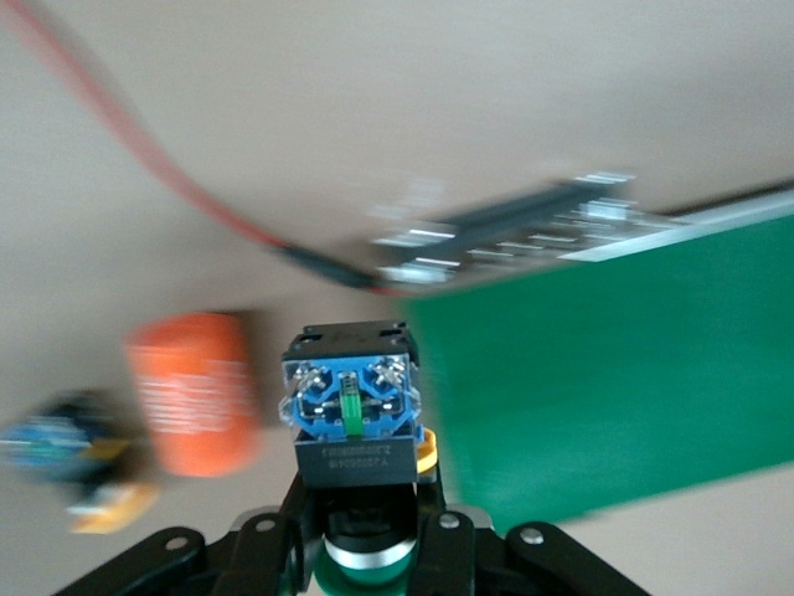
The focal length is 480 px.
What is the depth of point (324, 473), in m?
0.13
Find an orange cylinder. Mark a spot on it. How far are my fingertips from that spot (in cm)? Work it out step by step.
Where the fingertips would meet: pixel (370, 485), depth ≈ 16.4 cm
Orange cylinder: pixel (189, 363), depth ≈ 24.2 cm
Ahead = object depth - fingertip depth = 24.2 - 16.4 = 7.8 cm
Right of the fingertips ≈ -9.7 cm
Down from the fingertips ≈ -3.2 cm
Distance = √(ahead² + right² + down²) = √(7.8² + (-9.7)² + (-3.2)²) = 12.9 cm
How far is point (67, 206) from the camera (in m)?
0.25
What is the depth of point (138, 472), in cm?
31.4
